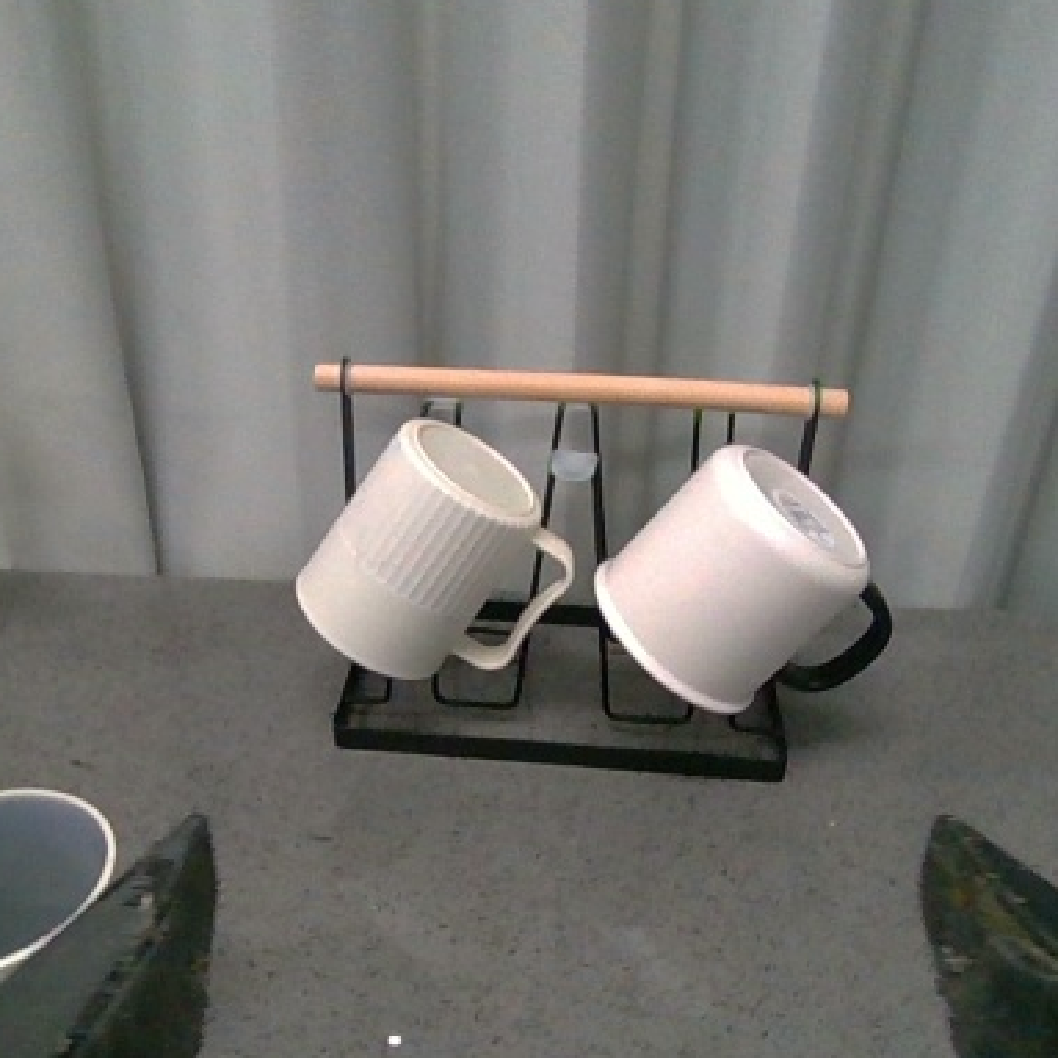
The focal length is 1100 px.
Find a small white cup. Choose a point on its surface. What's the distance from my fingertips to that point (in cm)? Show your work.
Where the fingertips would meet: at (543, 843), depth ≈ 10.0 cm
Small white cup: at (747, 562), depth ≈ 45.1 cm
Forward = object depth - fingertip depth = 45.1 - 10.0 = 35.1 cm
Right of the fingertips ≈ 11.1 cm
Down from the fingertips ≈ -3.7 cm
Total distance = sqrt(forward^2 + right^2 + down^2) = sqrt(35.1^2 + 11.1^2 + (-3.7)^2) = 37.0 cm
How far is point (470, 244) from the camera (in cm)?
60.9
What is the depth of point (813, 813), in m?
0.519
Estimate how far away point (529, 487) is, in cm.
51.7
